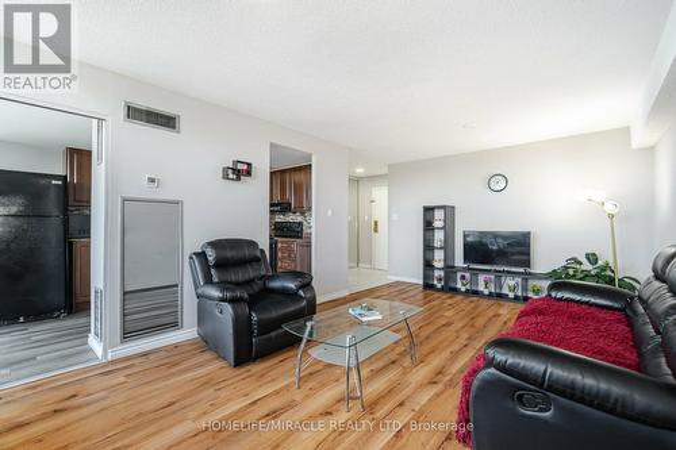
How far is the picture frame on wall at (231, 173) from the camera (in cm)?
344.9
